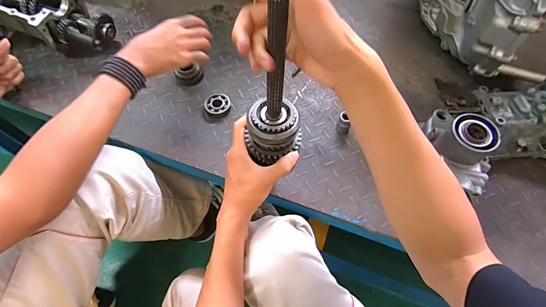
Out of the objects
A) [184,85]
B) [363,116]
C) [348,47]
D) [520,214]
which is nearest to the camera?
[348,47]

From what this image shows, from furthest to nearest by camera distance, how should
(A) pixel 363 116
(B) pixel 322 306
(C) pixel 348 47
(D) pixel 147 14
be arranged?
1. (D) pixel 147 14
2. (B) pixel 322 306
3. (A) pixel 363 116
4. (C) pixel 348 47

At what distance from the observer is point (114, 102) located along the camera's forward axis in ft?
1.49

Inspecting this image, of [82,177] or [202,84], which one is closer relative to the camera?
[82,177]

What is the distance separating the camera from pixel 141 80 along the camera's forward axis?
49.3cm

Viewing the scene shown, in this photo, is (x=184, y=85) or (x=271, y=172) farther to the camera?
(x=184, y=85)

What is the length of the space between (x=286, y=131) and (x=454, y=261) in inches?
9.11

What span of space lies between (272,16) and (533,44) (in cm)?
55.0

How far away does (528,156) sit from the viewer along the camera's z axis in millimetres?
561

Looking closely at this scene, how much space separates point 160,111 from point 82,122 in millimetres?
203

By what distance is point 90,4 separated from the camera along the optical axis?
772 mm

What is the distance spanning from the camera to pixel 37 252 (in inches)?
16.68

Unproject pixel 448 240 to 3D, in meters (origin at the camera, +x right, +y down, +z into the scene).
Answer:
(0.177, 0.088, 0.307)

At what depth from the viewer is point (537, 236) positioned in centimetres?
49.4

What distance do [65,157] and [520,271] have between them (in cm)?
67.7

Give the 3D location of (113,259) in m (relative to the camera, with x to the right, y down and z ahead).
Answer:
(-0.602, 0.402, 1.148)

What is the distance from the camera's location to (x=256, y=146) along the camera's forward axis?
1.362 ft

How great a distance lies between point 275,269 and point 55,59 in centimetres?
67.5

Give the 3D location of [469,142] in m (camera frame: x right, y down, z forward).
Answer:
(0.271, -0.015, 0.419)

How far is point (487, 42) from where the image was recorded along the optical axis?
20.94 inches

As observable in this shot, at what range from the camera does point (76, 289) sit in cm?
47.4

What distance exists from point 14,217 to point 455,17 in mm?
839

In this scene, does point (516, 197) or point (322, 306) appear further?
point (516, 197)
